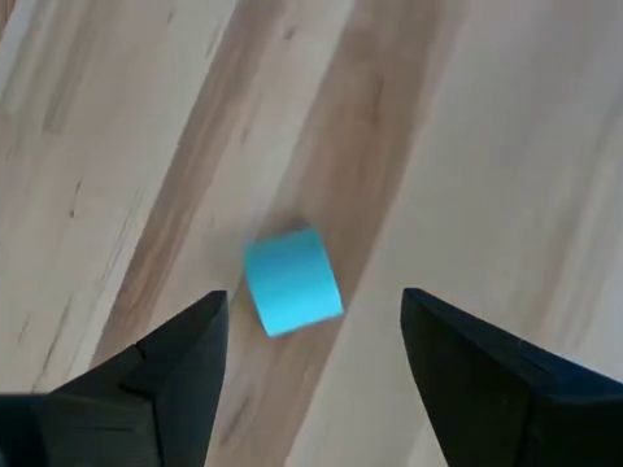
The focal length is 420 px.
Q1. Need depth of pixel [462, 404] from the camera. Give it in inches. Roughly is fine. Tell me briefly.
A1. Pixel [462, 404] lies at roughly 3 inches from the camera.

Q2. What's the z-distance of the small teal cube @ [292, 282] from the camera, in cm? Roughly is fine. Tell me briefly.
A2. Relative to the camera, the small teal cube @ [292, 282] sits at a depth of 15 centimetres.

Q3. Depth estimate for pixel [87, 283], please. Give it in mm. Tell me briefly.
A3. Relative to the camera, pixel [87, 283] sits at a depth of 164 millimetres.

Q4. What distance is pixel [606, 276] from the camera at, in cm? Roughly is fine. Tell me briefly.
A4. Measured from the camera, pixel [606, 276] is 17 centimetres away.

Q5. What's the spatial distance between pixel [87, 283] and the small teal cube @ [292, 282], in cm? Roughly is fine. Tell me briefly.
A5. distance from pixel [87, 283] to the small teal cube @ [292, 282] is roughly 8 centimetres

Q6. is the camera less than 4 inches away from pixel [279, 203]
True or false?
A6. false

